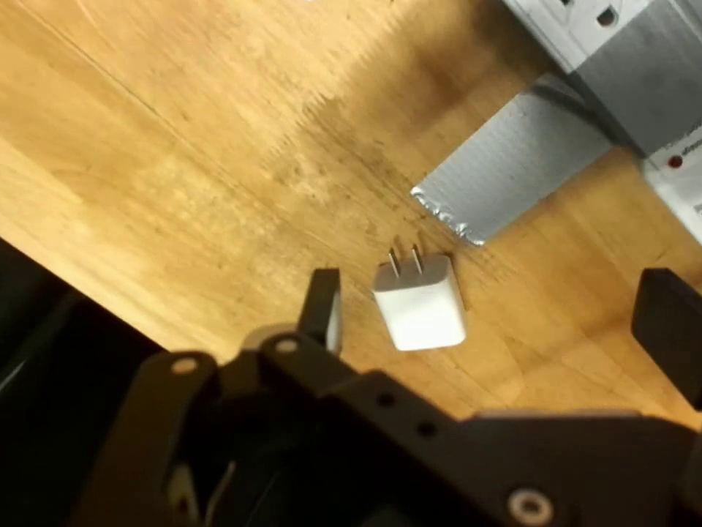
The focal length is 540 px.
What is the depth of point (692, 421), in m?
0.330
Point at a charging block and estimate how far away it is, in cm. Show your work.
Location: (422, 313)
Opposite edges: (411, 250), (425, 349)
Apparent span = sqrt((425 - 411)**2 + (349 - 250)**2) = 100 px
Actual span ~ 5.4 cm
Distance = focal length * actual span / apparent span = 540 * 5.4 / 100 = 29.2 cm
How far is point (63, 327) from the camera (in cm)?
34.7
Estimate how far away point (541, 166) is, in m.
0.253
